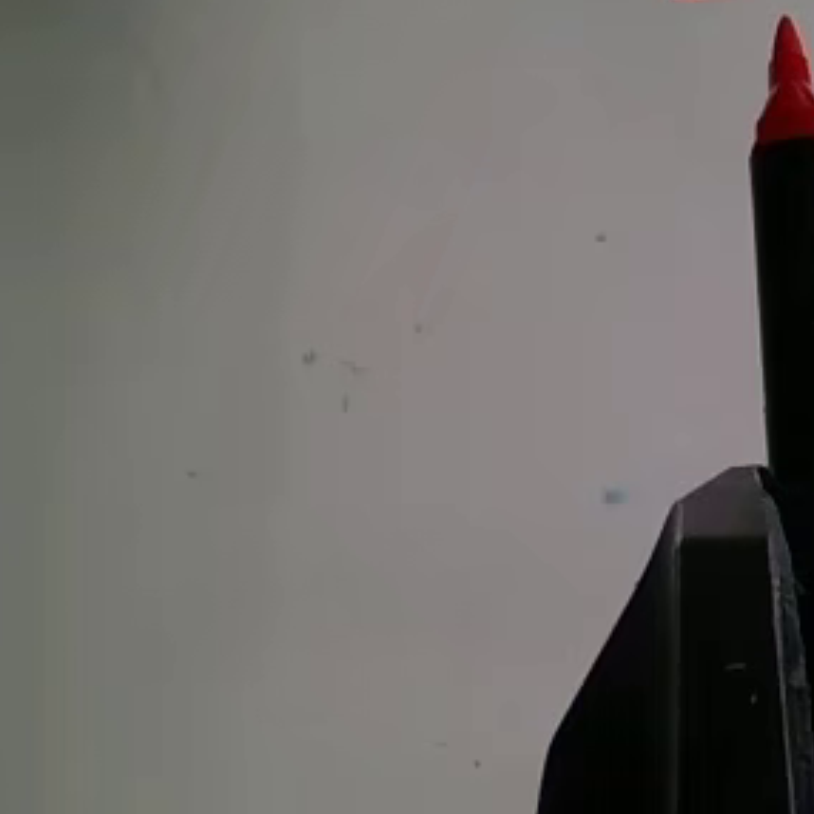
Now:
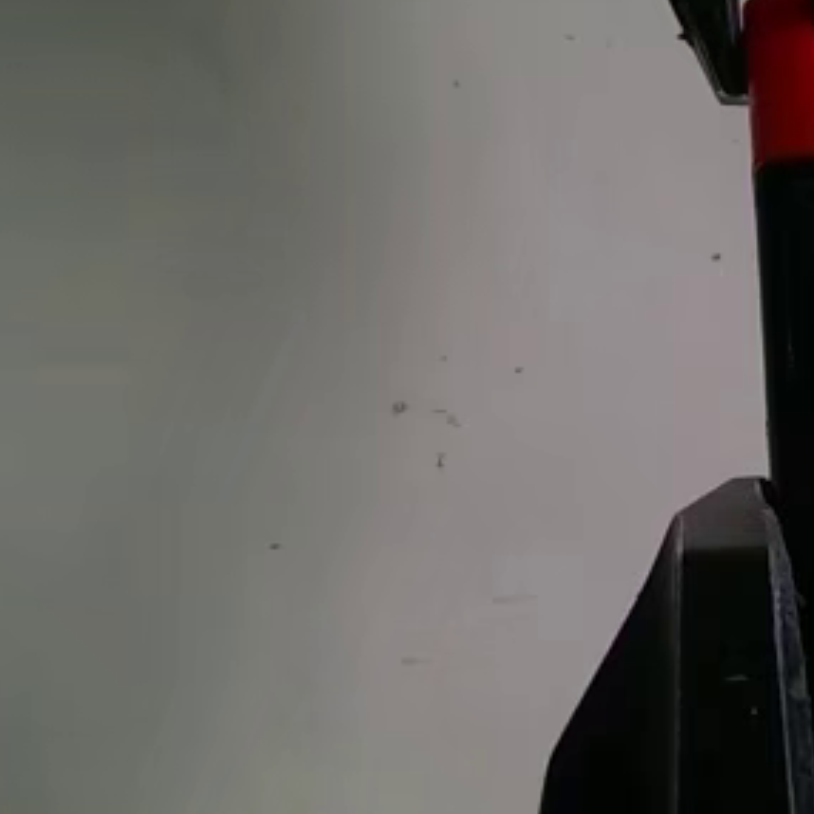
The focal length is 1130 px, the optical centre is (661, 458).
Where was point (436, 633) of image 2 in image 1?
[311, 550]
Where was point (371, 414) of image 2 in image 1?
[253, 365]
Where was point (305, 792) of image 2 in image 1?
[189, 681]
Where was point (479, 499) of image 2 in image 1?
[351, 438]
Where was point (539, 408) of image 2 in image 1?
[406, 362]
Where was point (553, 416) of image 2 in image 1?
[419, 370]
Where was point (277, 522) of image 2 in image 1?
[166, 454]
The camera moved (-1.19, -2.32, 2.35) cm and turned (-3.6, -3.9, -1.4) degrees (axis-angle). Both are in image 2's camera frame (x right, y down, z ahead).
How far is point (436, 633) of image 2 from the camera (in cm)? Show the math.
Same point in image 1: (311, 550)
Lens distortion: small
With the camera's turn undone = (311, 550) rotated by (3.6, 3.9, 1.4) degrees = (393, 470)
Shift in y = 470 − 633 = -163 px
Pixels from centre = 470 − 458 = 12 px
Depth = (focal length × move down − pixels from centre × move ahead) ÷ shift = (1130 × (-2.32) − 12 × 2.35) ÷ (-163) = (-2621.6 − 28.2) ÷ (-163) = -2649.8 ÷ (-163) = 16.3 cm
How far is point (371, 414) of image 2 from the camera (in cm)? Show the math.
Same point in image 1: (253, 365)
Lens distortion: small
With the camera's turn undone = (253, 365) rotated by (3.6, 3.9, 1.4) degrees = (339, 287)
Shift in y = 287 − 414 = -127 px
Pixels from centre = 287 − 458 = -171 px
Depth = (focal length × move down − pixels from centre × move ahead) ÷ shift = (1130 × (-2.32) − (-171) × 2.35) ÷ (-127) = (-2621.6 − (-401.85)) ÷ (-127) = -2219.75 ÷ (-127) = 17.5 cm
